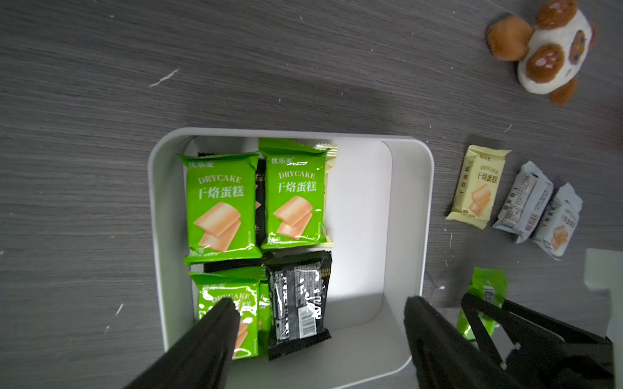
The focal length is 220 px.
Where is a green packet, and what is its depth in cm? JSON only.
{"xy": [219, 176], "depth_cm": 14.8}
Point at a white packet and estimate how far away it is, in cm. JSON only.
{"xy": [520, 214], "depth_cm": 25.7}
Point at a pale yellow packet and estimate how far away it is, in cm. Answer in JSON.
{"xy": [483, 161], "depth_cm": 23.0}
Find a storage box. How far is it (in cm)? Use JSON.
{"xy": [379, 185], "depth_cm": 21.5}
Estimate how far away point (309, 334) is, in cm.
18.0
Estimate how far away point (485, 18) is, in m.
0.221
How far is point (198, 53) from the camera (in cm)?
16.2
